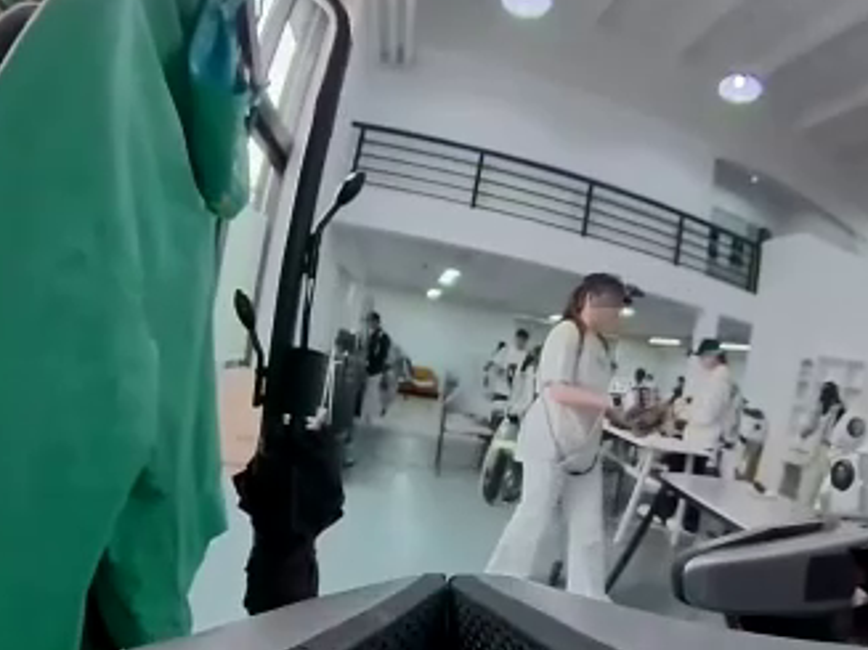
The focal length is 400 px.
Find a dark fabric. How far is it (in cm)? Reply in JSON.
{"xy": [288, 489], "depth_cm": 32.3}
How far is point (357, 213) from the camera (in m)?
4.588
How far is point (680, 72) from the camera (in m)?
3.976
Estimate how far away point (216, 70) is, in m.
0.278
